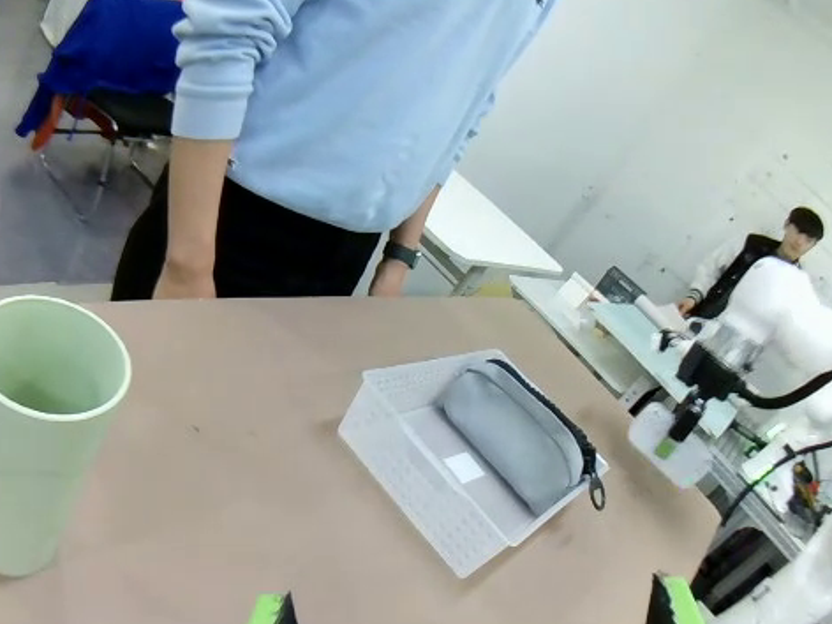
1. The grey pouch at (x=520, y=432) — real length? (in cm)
Approx. 18.5 centimeters
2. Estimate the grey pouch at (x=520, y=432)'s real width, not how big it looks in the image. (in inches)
Approx. 4.0 inches
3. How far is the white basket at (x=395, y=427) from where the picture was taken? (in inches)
Approx. 22.8 inches
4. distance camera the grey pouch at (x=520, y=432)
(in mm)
Approx. 723 millimeters
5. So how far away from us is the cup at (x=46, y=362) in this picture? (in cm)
Approx. 31.6 centimeters
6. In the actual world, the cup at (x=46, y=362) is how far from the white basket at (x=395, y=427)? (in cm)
Approx. 32.6 centimeters
